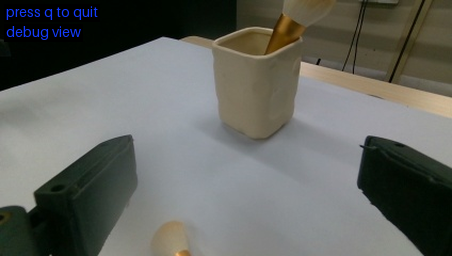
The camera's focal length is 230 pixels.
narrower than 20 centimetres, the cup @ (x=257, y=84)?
yes
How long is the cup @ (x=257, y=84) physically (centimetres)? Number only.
13.5
